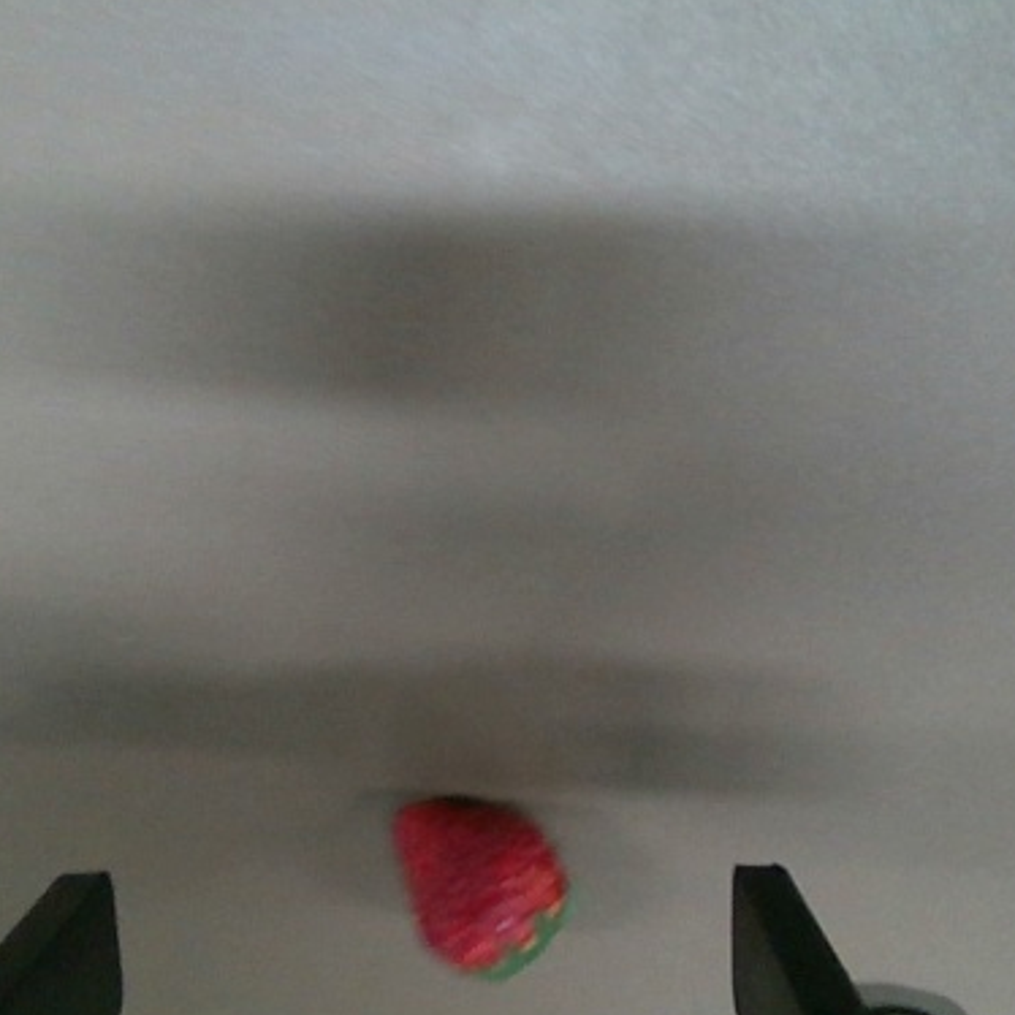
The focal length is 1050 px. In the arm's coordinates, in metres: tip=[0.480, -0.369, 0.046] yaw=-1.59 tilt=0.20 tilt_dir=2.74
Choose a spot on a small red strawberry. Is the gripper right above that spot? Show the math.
Small red strawberry: pixel (487, 888)
Where the gripper would land: (464, 736)
Error right in the picture ~ 0.005 m
Error up in the picture ~ -0.026 m
Picture right, in the arm's axes = (cos(yaw), sin(yaw)) = (cos(-1.59), sin(-1.59)) = (-0.019, -1.000)
Picture up, in the arm's axes = (-sin(yaw), cos(yaw)) = (1.000, -0.019)
Move = error right * picture right + error up * picture up = 0.005 * (-0.019, -1.000) + (-0.026) * (1.000, -0.019) = (-0.026, -0.005) m
Target = tip + move = (0.480, -0.369) + (-0.026, -0.005) = (0.454, -0.374) m
Distance to move = sqrt((-0.026)**2 + (-0.005)**2) = 0.026 m
Lined up (within 0.02 m)? 0.026 >= 0.02, so no
